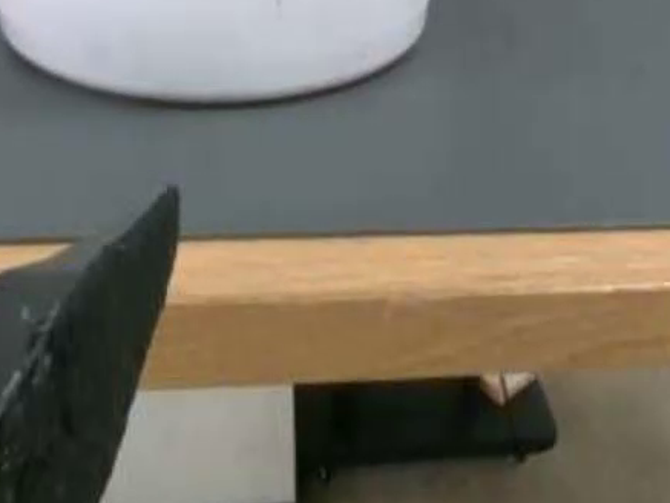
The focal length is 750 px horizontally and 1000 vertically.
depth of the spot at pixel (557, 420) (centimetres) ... 138.3
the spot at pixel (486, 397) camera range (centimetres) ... 134.0
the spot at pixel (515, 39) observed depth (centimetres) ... 36.6
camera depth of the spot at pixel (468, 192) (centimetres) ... 25.6
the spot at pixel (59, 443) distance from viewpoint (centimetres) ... 9.5
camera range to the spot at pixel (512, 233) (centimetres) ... 24.2
